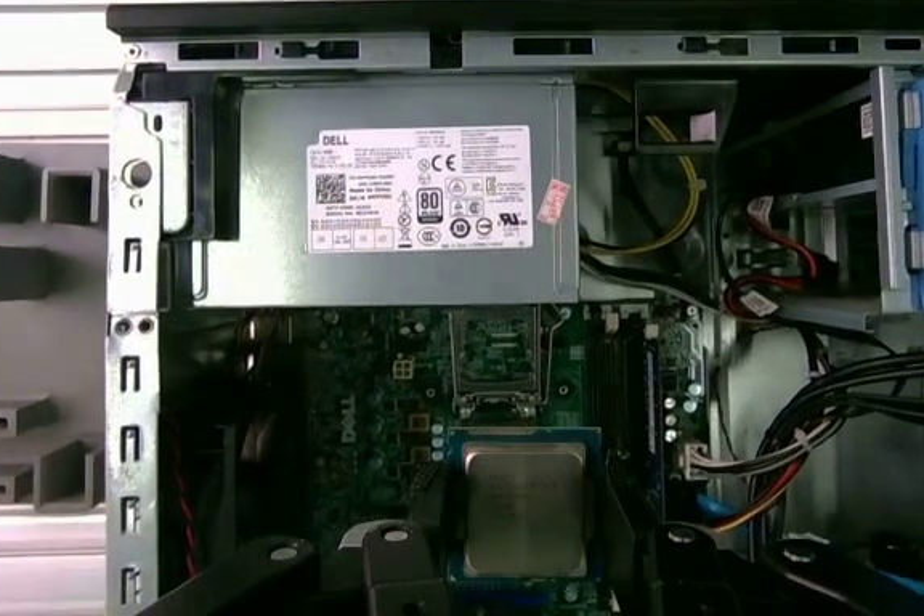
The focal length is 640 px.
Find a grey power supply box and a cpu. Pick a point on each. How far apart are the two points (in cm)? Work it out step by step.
Grey power supply box: at (403, 190), depth ≈ 22.1 cm
Cpu: at (525, 506), depth ≈ 15.1 cm
Offset in the image plane ≈ 9.0 cm
Depth offset = 22.1 − 15.1 = 7.0 cm
Total distance = √(offset in the image plane² + depth offset²) = √(9.0² + 7.0²) = 11.4 cm
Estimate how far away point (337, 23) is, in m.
0.209
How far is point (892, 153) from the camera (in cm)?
21.8
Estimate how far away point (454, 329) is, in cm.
36.0
